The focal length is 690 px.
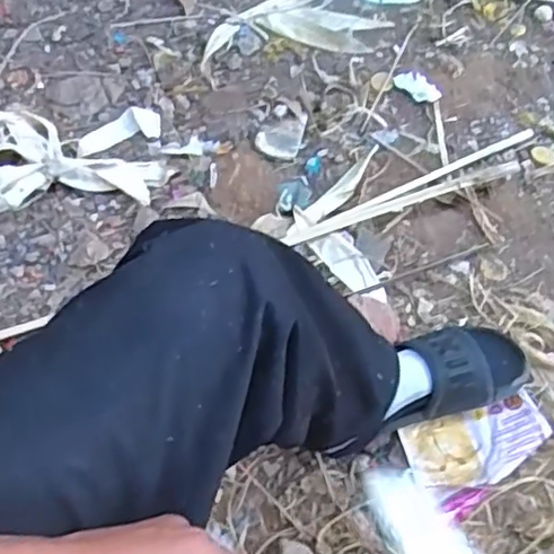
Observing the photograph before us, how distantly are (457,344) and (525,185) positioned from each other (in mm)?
328

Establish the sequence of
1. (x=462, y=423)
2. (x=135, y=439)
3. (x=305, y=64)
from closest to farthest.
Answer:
(x=135, y=439), (x=462, y=423), (x=305, y=64)

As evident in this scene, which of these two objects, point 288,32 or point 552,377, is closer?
point 552,377

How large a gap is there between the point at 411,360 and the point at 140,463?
1.522 ft

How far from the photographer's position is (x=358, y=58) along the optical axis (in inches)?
45.25

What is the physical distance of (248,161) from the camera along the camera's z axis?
104.7 centimetres

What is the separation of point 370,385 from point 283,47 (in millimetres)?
683

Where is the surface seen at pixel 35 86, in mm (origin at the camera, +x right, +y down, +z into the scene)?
(-397, -314, 1146)

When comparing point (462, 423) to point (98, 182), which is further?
point (98, 182)

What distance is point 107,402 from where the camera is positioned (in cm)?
38.2

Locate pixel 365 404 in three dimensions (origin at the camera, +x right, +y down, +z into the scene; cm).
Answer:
(8.9, 12.9, 70.0)

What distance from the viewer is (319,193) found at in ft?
3.36

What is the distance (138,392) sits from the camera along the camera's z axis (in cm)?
38.8

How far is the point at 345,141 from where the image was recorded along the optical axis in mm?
1062

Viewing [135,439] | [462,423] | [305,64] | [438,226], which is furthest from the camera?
[305,64]

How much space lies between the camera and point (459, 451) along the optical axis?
0.83 metres

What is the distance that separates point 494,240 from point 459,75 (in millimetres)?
307

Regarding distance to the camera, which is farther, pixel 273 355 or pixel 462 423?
pixel 462 423

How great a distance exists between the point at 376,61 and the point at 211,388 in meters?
0.87

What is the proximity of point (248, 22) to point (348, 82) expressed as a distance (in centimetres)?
21.5

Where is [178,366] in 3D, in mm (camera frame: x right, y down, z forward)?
(-56, 51, 399)

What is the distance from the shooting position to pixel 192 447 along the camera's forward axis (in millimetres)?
412

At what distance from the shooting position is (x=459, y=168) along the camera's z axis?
1.01 m
